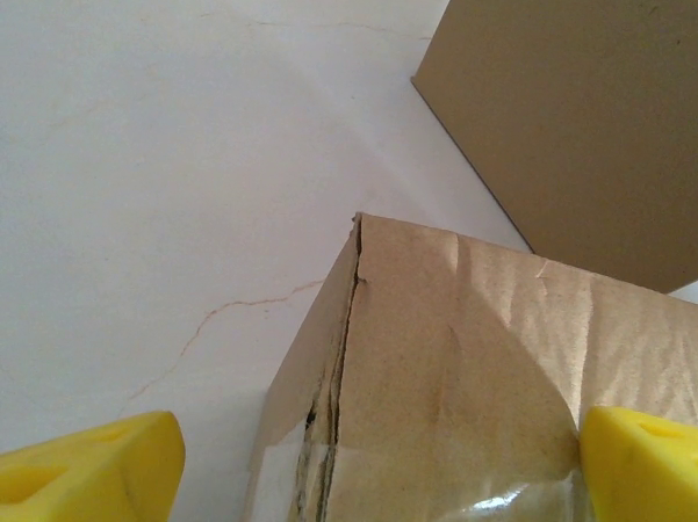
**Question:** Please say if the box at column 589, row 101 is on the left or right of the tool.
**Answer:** right

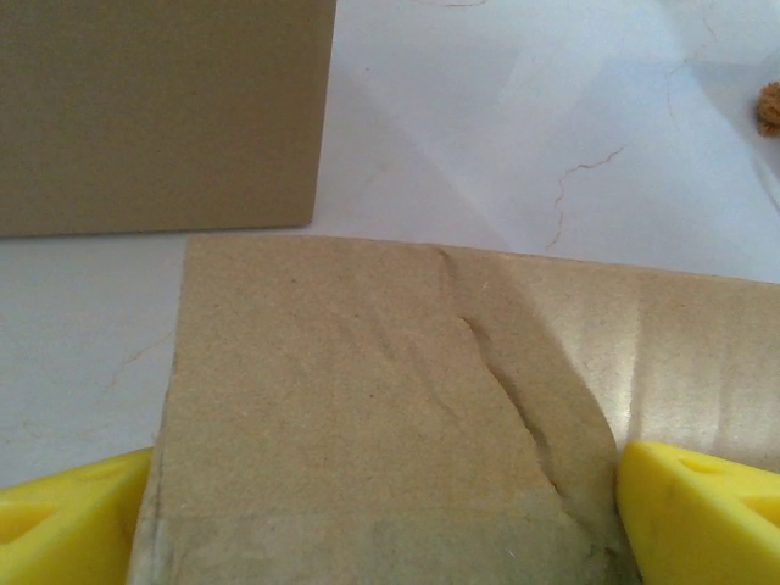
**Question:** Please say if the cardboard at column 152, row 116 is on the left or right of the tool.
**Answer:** left

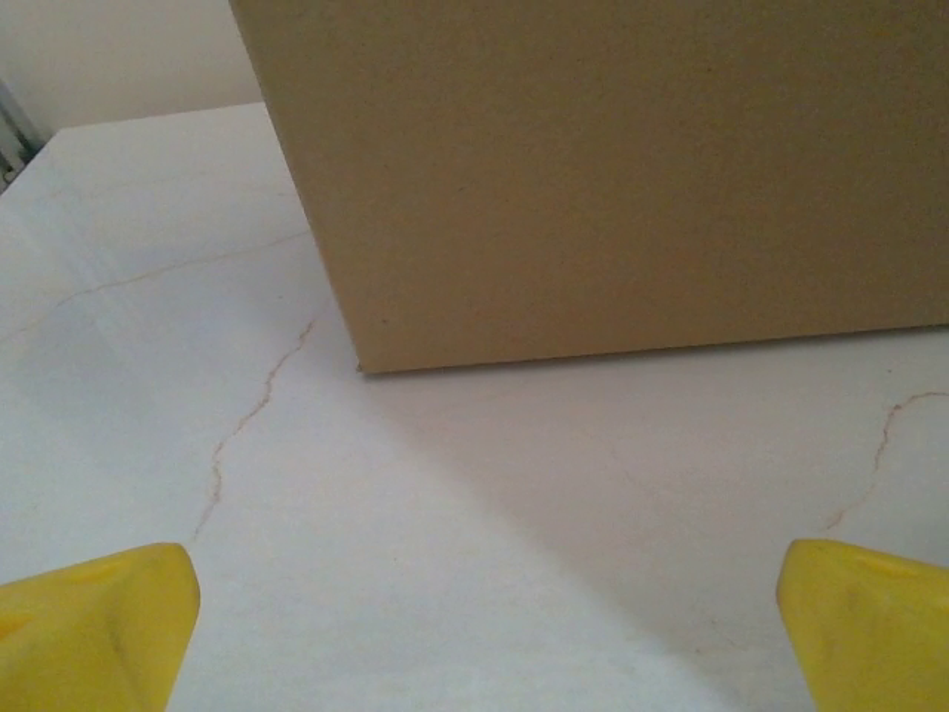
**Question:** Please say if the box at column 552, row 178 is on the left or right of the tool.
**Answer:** right

